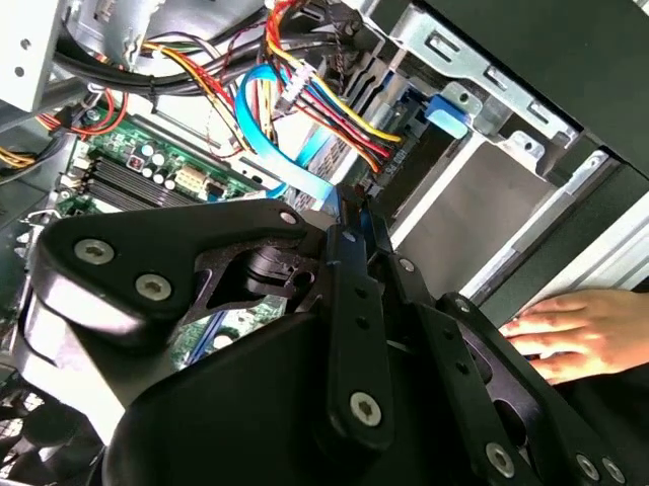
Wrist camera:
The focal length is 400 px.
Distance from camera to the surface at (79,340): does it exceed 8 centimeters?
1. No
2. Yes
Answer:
1.
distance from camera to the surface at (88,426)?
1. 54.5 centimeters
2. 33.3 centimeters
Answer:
2.
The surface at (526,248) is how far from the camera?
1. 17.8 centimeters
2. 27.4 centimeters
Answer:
1.
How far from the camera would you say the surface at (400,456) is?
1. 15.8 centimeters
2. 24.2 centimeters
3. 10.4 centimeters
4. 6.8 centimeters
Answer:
4.
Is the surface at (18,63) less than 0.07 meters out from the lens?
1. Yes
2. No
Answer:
2.
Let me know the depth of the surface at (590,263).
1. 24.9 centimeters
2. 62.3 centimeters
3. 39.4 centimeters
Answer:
3.
